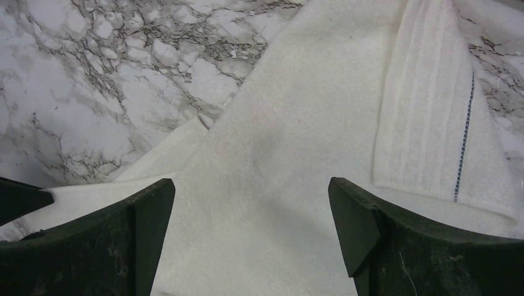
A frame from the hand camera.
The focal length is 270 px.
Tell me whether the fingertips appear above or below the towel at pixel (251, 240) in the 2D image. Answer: The fingertips appear above the towel at pixel (251, 240) in the 2D image.
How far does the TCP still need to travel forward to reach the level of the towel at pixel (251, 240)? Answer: 2.4 cm along the approach axis.
